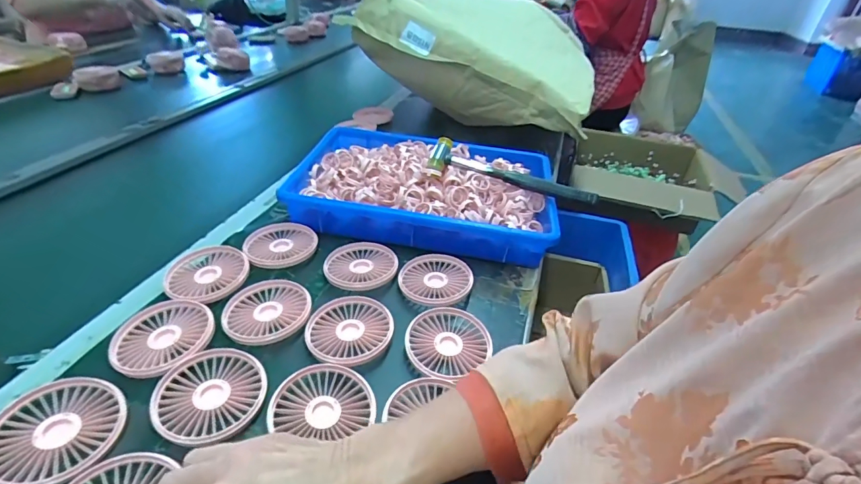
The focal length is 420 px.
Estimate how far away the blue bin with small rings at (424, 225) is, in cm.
64.1
